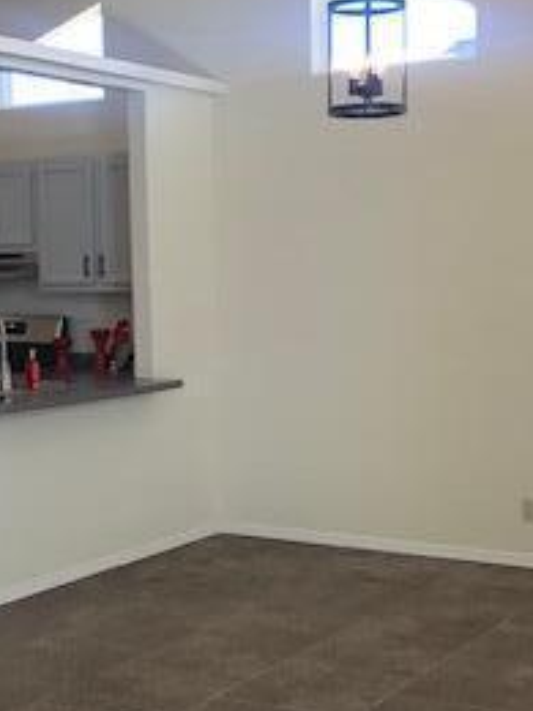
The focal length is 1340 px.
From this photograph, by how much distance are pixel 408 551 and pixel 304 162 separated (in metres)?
1.96

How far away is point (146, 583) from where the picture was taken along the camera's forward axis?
5876mm

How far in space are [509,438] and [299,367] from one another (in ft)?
3.77

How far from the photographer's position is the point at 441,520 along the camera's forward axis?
6.36m

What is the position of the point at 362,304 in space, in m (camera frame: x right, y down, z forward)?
(0.46, -0.25, 6.50)

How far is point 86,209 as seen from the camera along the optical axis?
7282mm

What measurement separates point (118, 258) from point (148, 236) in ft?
2.49

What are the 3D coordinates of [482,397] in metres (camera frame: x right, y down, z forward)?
(1.00, 0.20, 6.20)

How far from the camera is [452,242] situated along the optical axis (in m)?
6.23

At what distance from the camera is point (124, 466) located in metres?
6.29

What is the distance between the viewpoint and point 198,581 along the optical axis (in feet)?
19.4

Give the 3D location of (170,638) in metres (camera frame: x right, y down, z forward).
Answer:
(-0.36, 1.06, 5.02)

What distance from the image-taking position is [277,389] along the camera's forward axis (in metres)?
6.78

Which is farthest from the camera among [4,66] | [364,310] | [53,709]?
[364,310]

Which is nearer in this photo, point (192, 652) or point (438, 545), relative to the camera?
point (192, 652)

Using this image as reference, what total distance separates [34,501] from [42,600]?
420 mm

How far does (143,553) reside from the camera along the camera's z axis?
21.0ft

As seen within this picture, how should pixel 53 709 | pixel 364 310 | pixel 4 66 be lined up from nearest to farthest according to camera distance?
pixel 53 709 → pixel 4 66 → pixel 364 310

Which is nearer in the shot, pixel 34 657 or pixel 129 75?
pixel 34 657

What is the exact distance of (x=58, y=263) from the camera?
7.41 meters

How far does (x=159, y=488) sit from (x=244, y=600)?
3.66ft

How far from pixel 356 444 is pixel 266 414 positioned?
530mm

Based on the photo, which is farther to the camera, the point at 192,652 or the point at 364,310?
the point at 364,310
